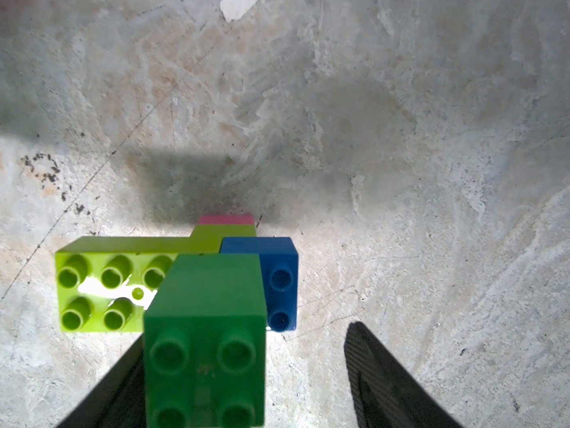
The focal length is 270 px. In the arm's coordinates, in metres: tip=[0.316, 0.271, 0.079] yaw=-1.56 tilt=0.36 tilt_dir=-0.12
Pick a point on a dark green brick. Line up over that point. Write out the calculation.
Dark green brick: pixel (205, 342)
Spot straight below the gripper: (251, 338)
Error right in the image ≈ -0.013 m
Error up in the image ≈ 0.016 m
Image right, in the arm's axes = (cos(yaw), sin(yaw)) = (cos(-1.56), sin(-1.56)) = (0.011, -1.000)
Image up, in the arm's axes = (-sin(yaw), cos(yaw)) = (1.000, 0.011)
Move = error right × image right + error up × image up = -0.013 × (0.011, -1.000) + 0.016 × (1.000, 0.011) = (0.016, 0.013) m
New position = tip + move = (0.316, 0.271) + (0.016, 0.013) = (0.332, 0.284) m
Distance to move = √(0.016² + 0.013²) = 0.021 m
Already lined up (within 0.02 m)? 0.021 ≥ 0.02, so no
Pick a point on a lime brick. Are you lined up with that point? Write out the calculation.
Lime brick: pixel (106, 279)
Spot straight below the gripper: (251, 338)
Error right in the image ≈ -0.058 m
Error up in the image ≈ 0.013 m
Image right, in the arm's axes = (cos(yaw), sin(yaw)) = (cos(-1.56), sin(-1.56)) = (0.011, -1.000)
Image up, in the arm's axes = (-sin(yaw), cos(yaw)) = (1.000, 0.011)
Move = error right × image right + error up × image up = -0.058 × (0.011, -1.000) + 0.013 × (1.000, 0.011) = (0.012, 0.058) m
New position = tip + move = (0.316, 0.271) + (0.012, 0.058) = (0.328, 0.329) m
Distance to move = √(0.012² + 0.058²) = 0.059 m
Lined up (within 0.02 m)? 0.059 ≥ 0.02, so no
